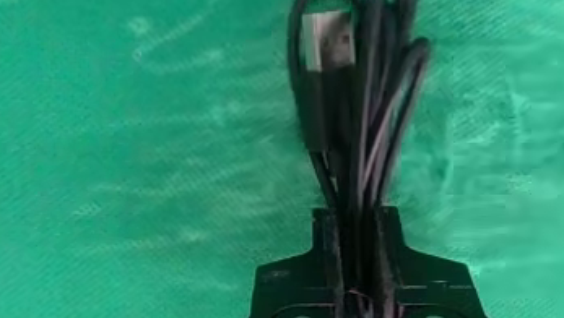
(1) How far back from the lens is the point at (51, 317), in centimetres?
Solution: 16.8
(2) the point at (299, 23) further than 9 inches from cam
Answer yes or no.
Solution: no
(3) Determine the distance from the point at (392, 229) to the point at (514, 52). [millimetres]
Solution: 60
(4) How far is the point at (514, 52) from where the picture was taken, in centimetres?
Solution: 17.2
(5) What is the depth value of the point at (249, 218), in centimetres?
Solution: 17.0
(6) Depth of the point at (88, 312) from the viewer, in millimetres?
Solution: 169
